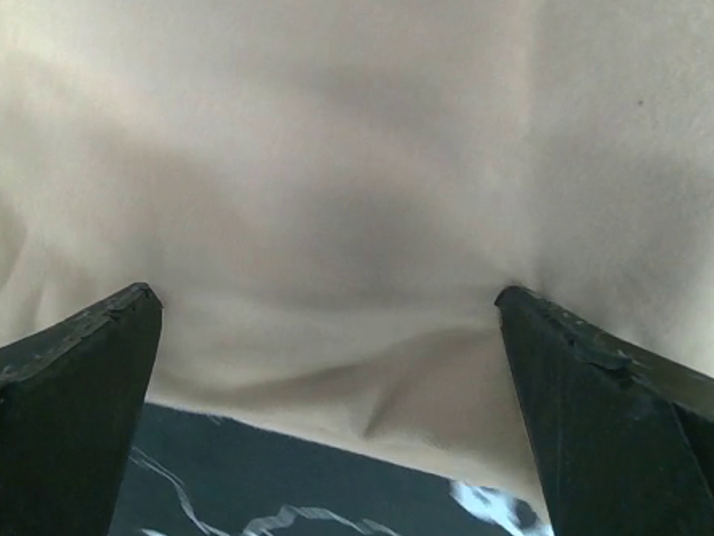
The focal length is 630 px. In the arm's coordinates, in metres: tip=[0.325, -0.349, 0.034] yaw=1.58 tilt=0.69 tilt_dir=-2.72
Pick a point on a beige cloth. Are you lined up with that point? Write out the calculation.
Beige cloth: at (334, 87)
Where the gripper would land if it went straight down: (335, 299)
Gap right in the picture ≈ 0.000 m
Gap up in the picture ≈ 0.051 m
Picture right, in the arm's axes = (cos(yaw), sin(yaw)) = (cos(1.58), sin(1.58)) = (-0.009, 1.000)
Picture up, in the arm's axes = (-sin(yaw), cos(yaw)) = (-1.000, -0.009)
Move = gap right × picture right + gap up × picture up = 0.000 × (-0.009, 1.000) + 0.051 × (-1.000, -0.009) = (-0.051, 0.000) m
Target = tip + move = (0.325, -0.349) + (-0.051, 0.000) = (0.274, -0.349) m
Distance to move = √((-0.051)² + 0.000²) = 0.051 m
Lined up (within 0.02 m)? 0.051 ≥ 0.02, so no
